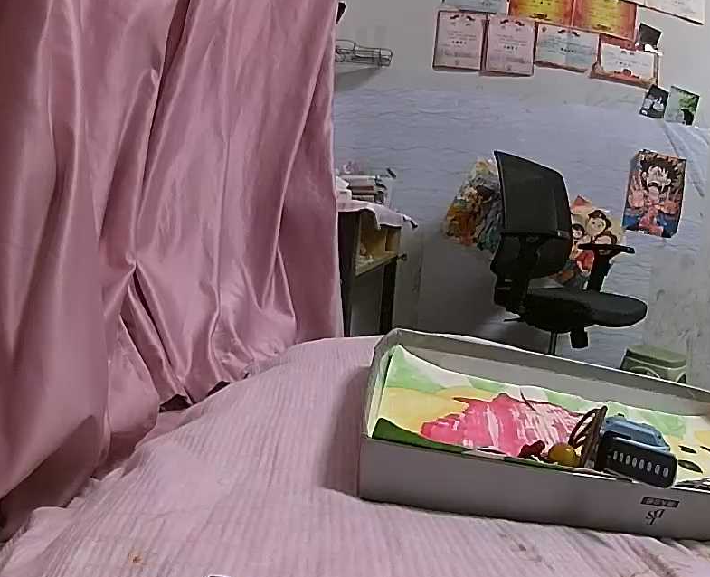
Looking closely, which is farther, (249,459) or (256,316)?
(256,316)

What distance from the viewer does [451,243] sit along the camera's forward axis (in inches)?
89.55

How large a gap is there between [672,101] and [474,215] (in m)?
1.021

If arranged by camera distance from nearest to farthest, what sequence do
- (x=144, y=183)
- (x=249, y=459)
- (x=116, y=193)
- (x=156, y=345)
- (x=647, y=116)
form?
(x=249, y=459)
(x=116, y=193)
(x=156, y=345)
(x=144, y=183)
(x=647, y=116)

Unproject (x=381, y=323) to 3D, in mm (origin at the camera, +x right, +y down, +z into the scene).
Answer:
(108, 143, 2293)

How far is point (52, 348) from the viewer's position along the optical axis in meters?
0.382

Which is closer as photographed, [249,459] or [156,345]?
[249,459]

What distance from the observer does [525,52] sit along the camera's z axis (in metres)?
2.153

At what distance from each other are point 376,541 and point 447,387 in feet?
0.828

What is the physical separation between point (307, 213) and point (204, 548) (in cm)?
95.7

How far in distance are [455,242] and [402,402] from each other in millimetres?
1916

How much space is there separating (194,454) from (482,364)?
29.2cm

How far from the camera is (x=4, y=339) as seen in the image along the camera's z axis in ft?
1.210

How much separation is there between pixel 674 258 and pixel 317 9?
1.773 m

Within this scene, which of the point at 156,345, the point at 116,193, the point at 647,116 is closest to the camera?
the point at 116,193

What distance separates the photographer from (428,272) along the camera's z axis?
2.298 metres

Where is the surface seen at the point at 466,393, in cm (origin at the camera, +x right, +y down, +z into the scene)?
(9.3, 8.8, 45.6)

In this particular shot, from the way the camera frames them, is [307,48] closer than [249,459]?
No

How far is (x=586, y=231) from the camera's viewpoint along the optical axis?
2.173 metres

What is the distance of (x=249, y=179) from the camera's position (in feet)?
3.660

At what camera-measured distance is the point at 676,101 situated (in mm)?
2051

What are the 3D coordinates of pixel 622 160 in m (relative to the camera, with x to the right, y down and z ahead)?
(1.075, -0.588, 2.121)

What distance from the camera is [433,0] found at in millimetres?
2198
